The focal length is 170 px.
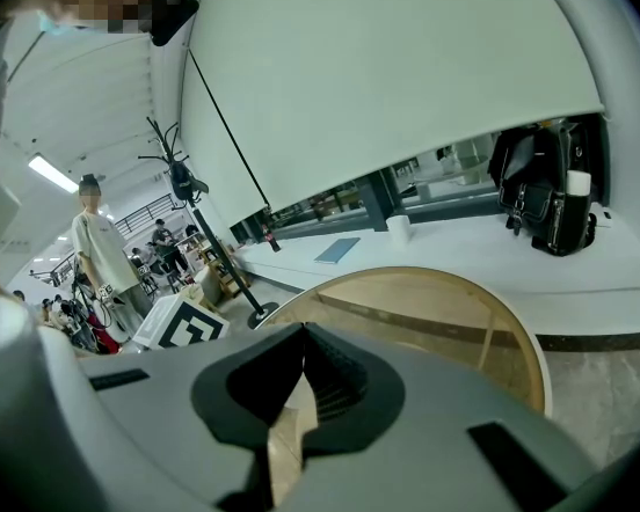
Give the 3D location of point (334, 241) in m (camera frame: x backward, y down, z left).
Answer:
(-1.037, -0.086, -0.087)

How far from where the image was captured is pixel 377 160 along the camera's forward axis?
591mm

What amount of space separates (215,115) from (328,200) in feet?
4.82

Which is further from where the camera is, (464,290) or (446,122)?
(446,122)

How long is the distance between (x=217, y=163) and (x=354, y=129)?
5.443ft

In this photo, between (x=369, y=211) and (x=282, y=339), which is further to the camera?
(x=369, y=211)

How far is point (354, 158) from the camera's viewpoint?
2.117 feet

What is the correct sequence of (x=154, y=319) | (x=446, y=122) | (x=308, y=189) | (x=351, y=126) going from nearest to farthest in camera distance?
1. (x=154, y=319)
2. (x=446, y=122)
3. (x=351, y=126)
4. (x=308, y=189)

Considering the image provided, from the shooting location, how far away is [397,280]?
452 mm

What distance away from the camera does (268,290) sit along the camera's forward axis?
5.936 feet

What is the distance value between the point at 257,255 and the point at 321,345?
5.703 ft

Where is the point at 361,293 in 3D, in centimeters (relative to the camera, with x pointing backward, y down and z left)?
(-50.7, 11.1, -12.0)

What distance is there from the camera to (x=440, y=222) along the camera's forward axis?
64.9cm

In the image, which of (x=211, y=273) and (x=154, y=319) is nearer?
(x=154, y=319)

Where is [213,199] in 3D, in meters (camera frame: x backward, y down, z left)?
(-2.325, -0.849, 1.632)

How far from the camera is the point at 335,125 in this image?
0.60 meters

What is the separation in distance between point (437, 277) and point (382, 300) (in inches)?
6.21

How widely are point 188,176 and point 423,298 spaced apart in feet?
4.66

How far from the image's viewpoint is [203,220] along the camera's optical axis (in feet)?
3.48

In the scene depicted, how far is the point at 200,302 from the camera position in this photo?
3.064 ft

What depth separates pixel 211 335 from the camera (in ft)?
0.55

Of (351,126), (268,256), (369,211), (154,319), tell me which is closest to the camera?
(154,319)

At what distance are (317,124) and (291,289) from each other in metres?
1.24
